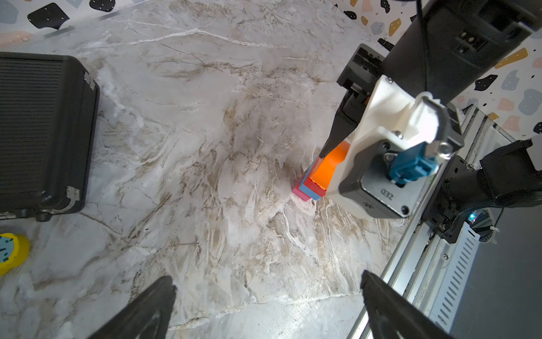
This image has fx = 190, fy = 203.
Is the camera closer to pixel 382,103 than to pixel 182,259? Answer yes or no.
yes
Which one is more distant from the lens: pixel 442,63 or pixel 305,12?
pixel 305,12
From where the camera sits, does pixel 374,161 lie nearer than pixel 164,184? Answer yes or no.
yes
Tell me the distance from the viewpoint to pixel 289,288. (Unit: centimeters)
approx. 28.7 cm
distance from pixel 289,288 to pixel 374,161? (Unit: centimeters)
approx. 25.3 cm
